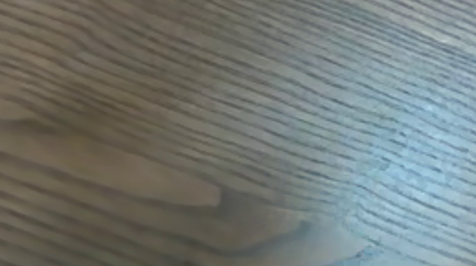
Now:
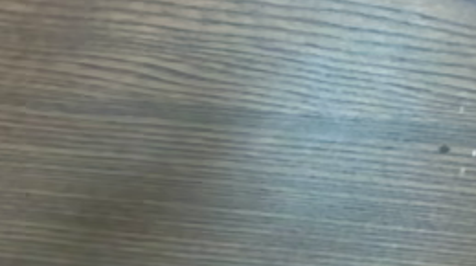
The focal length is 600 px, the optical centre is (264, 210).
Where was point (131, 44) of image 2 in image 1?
out of view
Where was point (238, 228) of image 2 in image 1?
out of view
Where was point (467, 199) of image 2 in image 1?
out of view
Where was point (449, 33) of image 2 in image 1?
out of view
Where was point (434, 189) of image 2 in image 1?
out of view
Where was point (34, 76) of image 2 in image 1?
out of view
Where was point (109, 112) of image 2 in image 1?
out of view
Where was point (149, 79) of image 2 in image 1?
out of view
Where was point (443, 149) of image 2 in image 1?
out of view
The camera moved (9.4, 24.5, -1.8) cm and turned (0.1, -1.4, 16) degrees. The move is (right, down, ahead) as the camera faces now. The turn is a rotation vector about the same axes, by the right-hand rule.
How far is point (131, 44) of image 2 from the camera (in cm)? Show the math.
Match in image 1: out of view, so can't triangulate
Depth ≈ 29.0 cm
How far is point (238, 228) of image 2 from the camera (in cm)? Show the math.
Match in image 1: out of view, so can't triangulate
Depth ≈ 30.2 cm
